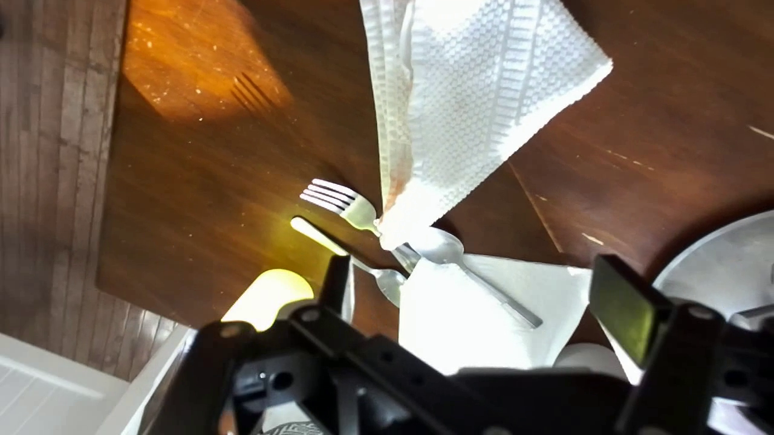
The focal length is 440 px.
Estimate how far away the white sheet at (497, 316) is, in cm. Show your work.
True span: about 16.2 cm
Opposite edges: (400, 311), (578, 321)
Span in pixels = sqrt((578 - 400)^2 + (321 - 311)^2) = 178 px
Distance = focal length * true span / span in pixels = 440 * 16.2 / 178 = 40.0 cm
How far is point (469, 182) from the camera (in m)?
0.313
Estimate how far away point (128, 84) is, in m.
0.332
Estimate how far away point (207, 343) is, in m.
0.102
